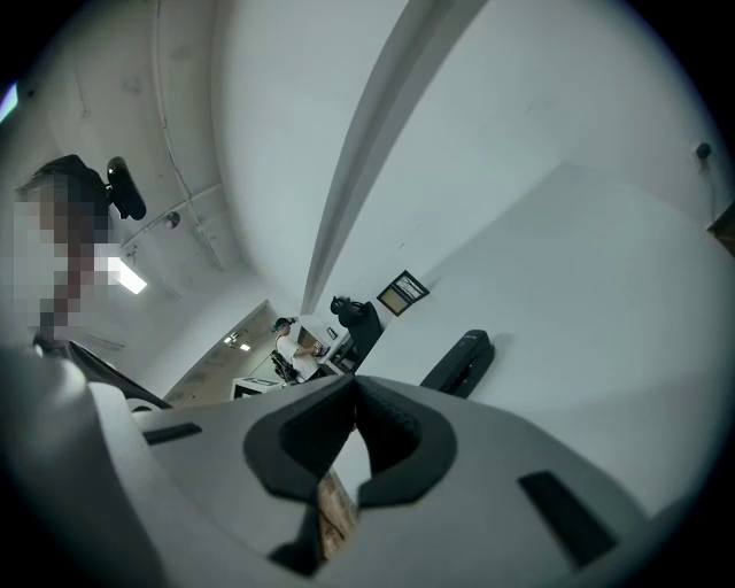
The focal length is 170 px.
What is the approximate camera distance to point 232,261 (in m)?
2.47

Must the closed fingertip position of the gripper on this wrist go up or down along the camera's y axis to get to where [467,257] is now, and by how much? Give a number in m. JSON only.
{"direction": "up", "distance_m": 0.186}

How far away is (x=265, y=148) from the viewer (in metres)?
0.81

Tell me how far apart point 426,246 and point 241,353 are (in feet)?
17.25

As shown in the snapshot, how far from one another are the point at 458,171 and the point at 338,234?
84.7 centimetres

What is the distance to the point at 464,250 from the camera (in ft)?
2.25

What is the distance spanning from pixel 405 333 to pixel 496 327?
37.3cm

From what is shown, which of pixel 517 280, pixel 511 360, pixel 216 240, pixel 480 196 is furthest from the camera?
pixel 216 240

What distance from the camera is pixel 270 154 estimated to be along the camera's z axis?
82.2 centimetres

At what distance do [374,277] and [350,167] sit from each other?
744 mm

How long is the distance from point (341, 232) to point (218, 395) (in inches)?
212.18

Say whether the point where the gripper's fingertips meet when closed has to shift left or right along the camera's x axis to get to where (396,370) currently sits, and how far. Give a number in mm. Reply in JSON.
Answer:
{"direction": "right", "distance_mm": 95}

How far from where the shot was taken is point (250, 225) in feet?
5.29

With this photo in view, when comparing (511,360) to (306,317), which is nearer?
(511,360)

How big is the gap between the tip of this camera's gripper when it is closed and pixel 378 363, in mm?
554

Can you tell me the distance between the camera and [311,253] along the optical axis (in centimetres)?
127.5

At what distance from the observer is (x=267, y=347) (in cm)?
431.0

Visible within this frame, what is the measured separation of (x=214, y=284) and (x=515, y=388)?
3393mm

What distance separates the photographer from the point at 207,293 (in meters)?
2.18

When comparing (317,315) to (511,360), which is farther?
(317,315)

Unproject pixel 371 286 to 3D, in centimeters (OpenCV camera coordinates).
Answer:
(4.4, -4.5, 137.3)

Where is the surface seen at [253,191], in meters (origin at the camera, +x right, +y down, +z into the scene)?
(-0.938, -0.841, 1.178)

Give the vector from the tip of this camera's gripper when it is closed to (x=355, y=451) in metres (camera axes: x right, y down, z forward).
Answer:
(-0.016, 0.303, 0.199)

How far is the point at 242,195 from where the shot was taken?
1311 mm

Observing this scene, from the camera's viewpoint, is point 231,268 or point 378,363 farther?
point 231,268

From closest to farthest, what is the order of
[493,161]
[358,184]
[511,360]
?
[511,360] < [493,161] < [358,184]

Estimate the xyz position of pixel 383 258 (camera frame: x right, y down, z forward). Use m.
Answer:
(0.110, -0.216, 1.112)
